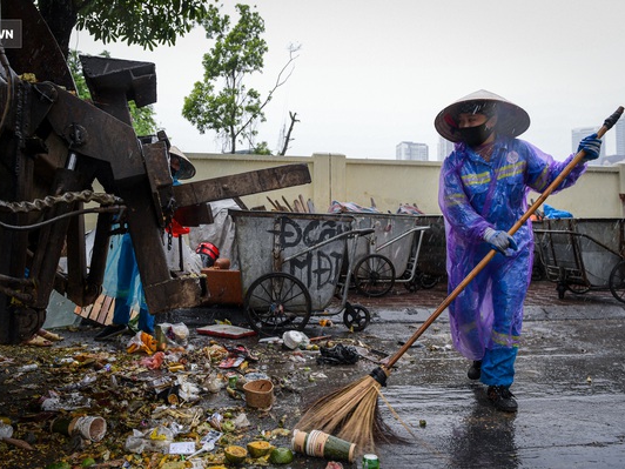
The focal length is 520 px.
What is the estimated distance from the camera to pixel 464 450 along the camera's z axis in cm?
284

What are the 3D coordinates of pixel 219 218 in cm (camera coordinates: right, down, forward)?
(-187, -33, 1031)

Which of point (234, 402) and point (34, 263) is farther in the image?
point (234, 402)

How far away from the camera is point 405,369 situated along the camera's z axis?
14.6 feet

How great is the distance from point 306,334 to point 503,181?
2917 mm

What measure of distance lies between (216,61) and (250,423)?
20.5m

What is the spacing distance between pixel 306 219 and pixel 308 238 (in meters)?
0.22

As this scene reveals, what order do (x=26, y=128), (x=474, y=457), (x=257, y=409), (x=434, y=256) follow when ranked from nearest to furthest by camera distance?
(x=26, y=128)
(x=474, y=457)
(x=257, y=409)
(x=434, y=256)

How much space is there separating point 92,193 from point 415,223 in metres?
7.18

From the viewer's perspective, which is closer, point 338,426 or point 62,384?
point 338,426

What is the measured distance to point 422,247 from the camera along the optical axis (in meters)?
9.62

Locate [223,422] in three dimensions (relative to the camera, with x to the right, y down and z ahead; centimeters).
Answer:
(-53, 113, 308)

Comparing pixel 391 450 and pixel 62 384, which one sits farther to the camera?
pixel 62 384

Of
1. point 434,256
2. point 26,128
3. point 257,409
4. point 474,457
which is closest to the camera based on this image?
point 26,128

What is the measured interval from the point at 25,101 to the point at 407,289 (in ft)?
25.7

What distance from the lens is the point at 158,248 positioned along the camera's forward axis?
9.14ft

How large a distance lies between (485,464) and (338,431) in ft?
2.59

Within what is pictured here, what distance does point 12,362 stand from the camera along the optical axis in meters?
4.23

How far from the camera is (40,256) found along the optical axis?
258 cm

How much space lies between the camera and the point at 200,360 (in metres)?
4.52

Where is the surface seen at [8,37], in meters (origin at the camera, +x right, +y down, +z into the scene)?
(-1.60, -1.04, 2.65)

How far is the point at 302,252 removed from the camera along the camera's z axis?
18.8 ft

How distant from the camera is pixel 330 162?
494 inches
